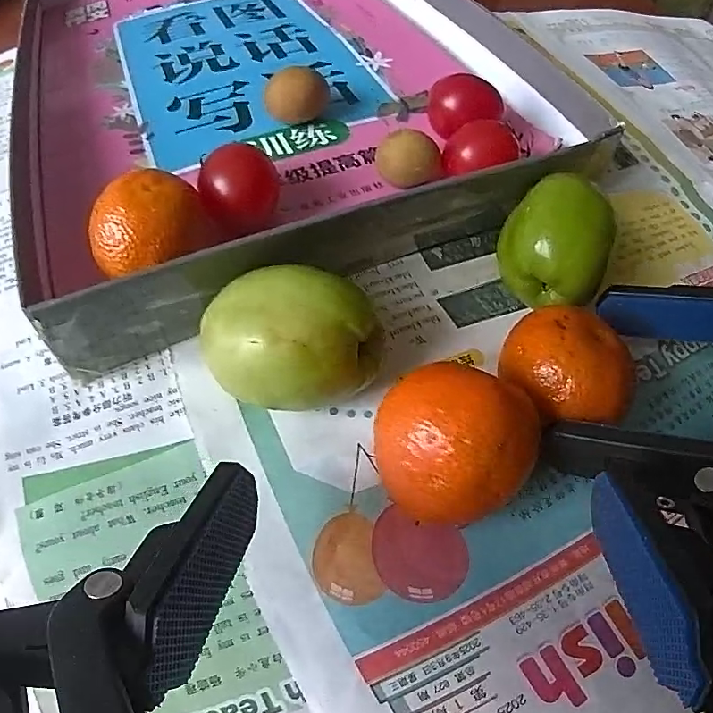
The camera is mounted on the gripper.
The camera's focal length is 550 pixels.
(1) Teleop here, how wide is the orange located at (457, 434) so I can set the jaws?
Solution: 41 mm
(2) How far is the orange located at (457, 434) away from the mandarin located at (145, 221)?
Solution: 105 mm
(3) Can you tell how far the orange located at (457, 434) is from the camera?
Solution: 127 mm
